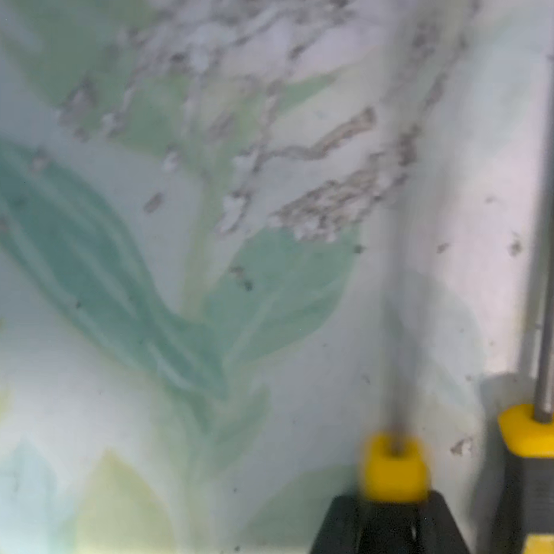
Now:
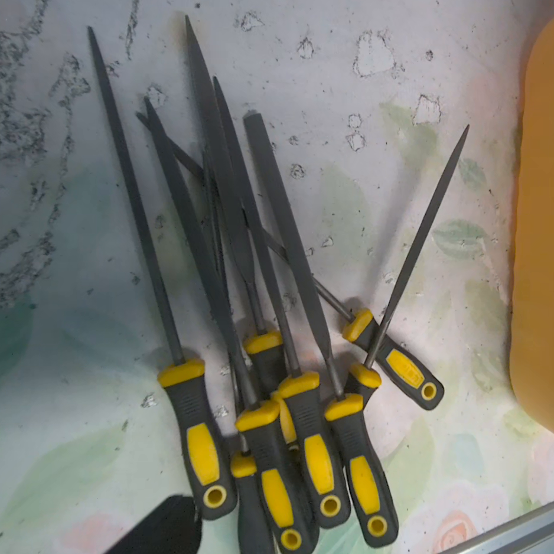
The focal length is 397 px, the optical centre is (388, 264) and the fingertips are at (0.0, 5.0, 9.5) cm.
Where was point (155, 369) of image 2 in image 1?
[490, 403]
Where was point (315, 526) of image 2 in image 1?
out of view
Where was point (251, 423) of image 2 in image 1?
out of view
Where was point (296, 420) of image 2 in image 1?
out of view
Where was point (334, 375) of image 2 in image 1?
out of view
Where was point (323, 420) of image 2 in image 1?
out of view
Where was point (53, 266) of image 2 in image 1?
[406, 188]
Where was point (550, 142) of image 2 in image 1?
out of view
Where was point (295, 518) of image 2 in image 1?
out of view
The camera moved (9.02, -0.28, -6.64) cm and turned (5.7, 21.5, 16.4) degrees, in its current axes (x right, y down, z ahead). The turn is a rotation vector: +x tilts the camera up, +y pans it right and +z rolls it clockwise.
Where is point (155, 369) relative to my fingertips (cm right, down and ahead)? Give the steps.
Same point in image 1: (490, 403)
Lens distortion: small
With the camera's turn undone = (490, 403) rotated by (-5.7, -21.5, -16.4) degrees = (382, 428)
Parallax in x = 382 - 155 = 227 px
Pixels from centre = 382 - 388 = -6 px
Depth = (focal length * move right - pixels from centre * move ahead) / parallax = (397 * 9.02 - (-6) * (-6.64)) / 227 = (3580.94 - 39.84) / 227 = 3541.1 / 227 = 15.6 cm
Right of the camera: about -9.1 cm
Down from the camera: about 3.8 cm
Offset = (right, down, depth) - fingertips = (-9.1, 3.8, 15.6) - (0.0, 5.0, 9.5) = (-9.1, -1.2, 6.1) cm
Between the fingers? no
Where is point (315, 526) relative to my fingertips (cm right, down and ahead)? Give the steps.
Same point in image 1: out of view, so can't triangulate
Depth by eye: about 16.6 cm
Right of the camera: about -3.0 cm
Down from the camera: about 10.2 cm
Offset = (right, down, depth) - fingertips = (-3.0, 10.2, 16.6) - (0.0, 5.0, 9.5) = (-3.0, 5.2, 7.1) cm
Between the fingers? no
